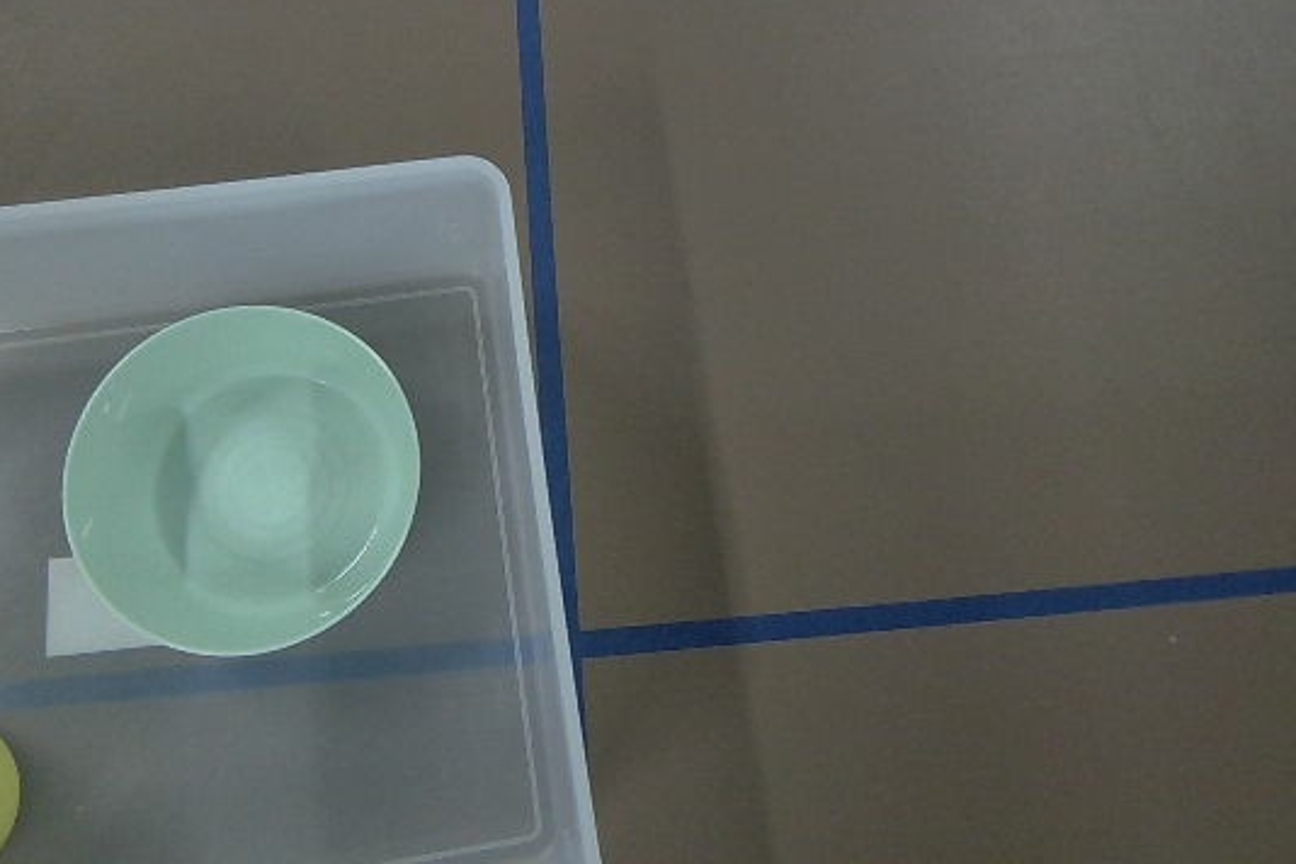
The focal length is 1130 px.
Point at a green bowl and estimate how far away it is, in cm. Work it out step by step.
Position in the image: (243, 481)
Edge pixels: (241, 307), (241, 656)
Span in the image = 656 − 307 = 349 px
True span ≈ 12.3 cm
Depth = focal length × true span / span in the image = 1130 × 12.3 / 349 = 39.8 cm
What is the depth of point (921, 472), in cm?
45.8
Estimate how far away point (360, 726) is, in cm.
41.3
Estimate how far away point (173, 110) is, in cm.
47.0
